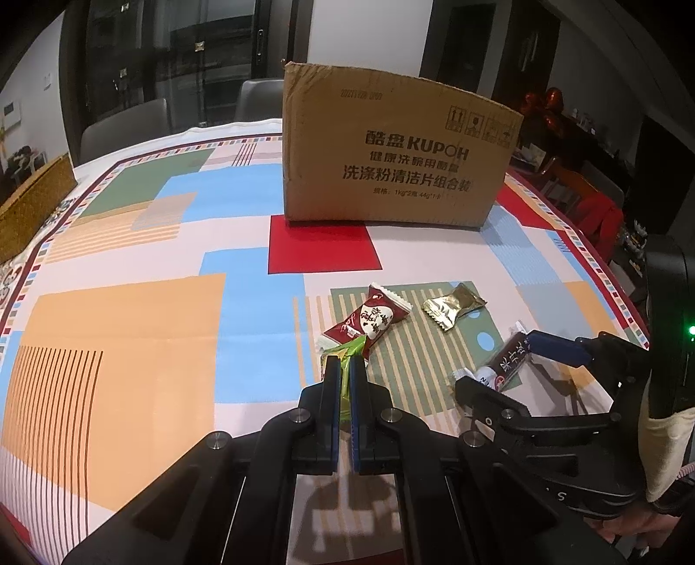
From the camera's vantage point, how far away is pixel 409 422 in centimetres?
7.3

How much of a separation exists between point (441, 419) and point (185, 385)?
0.532 ft

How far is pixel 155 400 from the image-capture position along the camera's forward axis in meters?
0.129

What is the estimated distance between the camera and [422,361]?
172 millimetres

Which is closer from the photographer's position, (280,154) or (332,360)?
(332,360)

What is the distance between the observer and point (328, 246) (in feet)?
0.778

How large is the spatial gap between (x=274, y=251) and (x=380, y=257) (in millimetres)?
94

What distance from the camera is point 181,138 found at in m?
0.468

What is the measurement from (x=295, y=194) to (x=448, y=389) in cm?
19.9

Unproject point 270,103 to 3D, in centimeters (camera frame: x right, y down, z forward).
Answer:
(-24.9, -64.5, 70.5)

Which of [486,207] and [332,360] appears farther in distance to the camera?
[486,207]

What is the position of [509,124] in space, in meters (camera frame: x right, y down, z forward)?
(0.162, -0.167, 0.184)

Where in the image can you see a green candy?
(348, 352)

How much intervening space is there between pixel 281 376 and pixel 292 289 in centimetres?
7.1

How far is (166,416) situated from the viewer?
0.124 metres

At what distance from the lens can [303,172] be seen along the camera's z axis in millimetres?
208

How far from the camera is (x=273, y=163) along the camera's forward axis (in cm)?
35.5

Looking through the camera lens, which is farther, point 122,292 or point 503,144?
point 503,144
